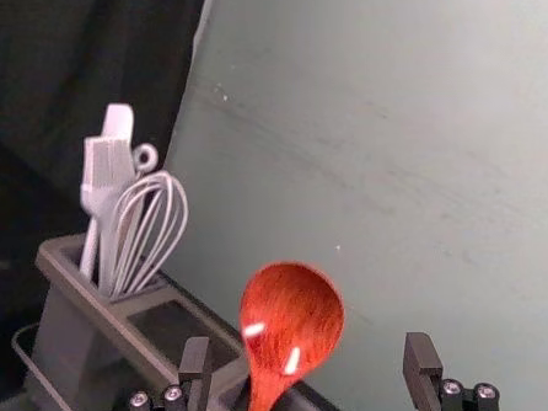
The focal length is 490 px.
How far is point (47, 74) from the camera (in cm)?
83.5
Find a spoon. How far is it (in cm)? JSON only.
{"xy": [290, 307], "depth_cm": 28.3}
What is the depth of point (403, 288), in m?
0.785
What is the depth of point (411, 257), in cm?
77.5
